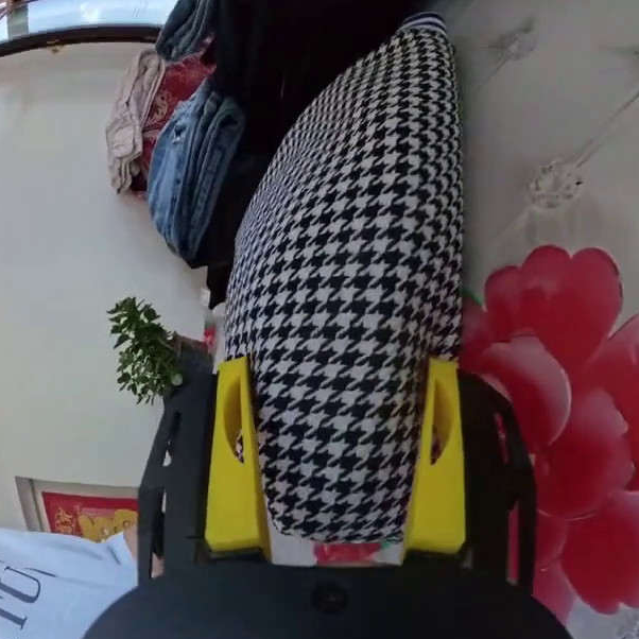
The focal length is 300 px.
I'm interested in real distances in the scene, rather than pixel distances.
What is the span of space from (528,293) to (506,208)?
0.143 feet

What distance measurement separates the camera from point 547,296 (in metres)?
0.104

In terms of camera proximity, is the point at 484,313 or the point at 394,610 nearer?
the point at 394,610

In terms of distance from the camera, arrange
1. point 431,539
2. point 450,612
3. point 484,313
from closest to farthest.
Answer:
point 450,612 < point 431,539 < point 484,313

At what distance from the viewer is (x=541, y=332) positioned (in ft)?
0.345

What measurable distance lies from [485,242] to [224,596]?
0.537 ft

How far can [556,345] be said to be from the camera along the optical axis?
0.324ft

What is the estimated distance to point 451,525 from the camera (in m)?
0.055

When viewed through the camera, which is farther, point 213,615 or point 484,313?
point 484,313

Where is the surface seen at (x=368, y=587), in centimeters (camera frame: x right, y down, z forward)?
(0.9, 4.7, 3.8)

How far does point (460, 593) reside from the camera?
3.5 cm

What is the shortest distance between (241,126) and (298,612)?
1.608ft

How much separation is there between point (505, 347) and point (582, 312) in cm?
3.8

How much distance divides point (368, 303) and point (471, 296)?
0.066 m

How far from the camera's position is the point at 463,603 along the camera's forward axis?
3.3 cm

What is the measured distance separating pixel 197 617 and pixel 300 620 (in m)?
0.019

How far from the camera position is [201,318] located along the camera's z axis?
4.486 feet

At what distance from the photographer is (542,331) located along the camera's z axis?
10.5cm

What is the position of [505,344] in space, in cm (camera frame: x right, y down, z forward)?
(8.4, 0.9, 11.9)

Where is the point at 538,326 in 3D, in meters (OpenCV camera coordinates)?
(0.093, 0.000, 0.107)

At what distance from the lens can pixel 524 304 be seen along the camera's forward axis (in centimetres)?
11.3

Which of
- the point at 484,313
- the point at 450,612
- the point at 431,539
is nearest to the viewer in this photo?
the point at 450,612
